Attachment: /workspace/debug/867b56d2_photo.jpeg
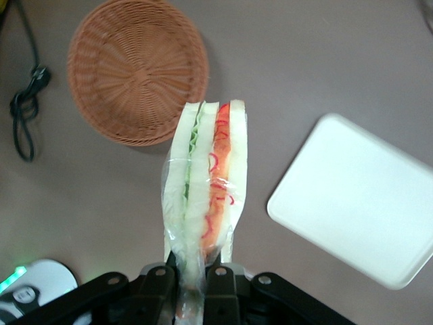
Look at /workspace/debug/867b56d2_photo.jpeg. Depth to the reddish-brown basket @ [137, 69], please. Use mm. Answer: ~566 mm.
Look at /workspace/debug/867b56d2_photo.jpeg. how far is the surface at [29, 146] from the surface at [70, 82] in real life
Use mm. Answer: ~214 mm.
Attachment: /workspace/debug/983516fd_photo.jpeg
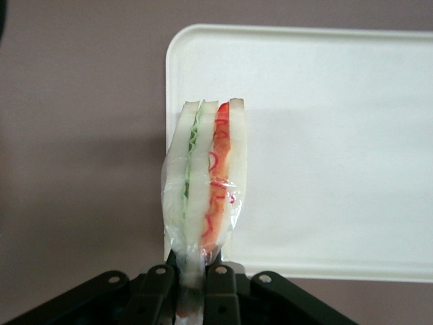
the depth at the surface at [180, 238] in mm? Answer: ~139 mm.
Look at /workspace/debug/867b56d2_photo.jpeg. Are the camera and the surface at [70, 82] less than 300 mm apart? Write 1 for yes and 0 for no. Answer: 0
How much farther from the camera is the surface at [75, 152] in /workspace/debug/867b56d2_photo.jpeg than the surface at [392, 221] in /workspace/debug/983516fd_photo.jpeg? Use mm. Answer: 322 mm.
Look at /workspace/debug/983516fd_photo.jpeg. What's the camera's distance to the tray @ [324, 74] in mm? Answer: ~268 mm.
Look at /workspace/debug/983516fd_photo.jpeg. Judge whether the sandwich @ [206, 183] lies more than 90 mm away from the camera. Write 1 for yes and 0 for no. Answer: 1
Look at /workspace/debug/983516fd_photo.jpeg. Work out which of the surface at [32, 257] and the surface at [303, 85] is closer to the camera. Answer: The surface at [303, 85].
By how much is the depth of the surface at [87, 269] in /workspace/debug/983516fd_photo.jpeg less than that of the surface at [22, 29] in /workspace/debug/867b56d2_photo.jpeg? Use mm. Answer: 265 mm.
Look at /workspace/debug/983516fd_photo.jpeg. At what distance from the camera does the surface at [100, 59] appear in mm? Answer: ~269 mm.
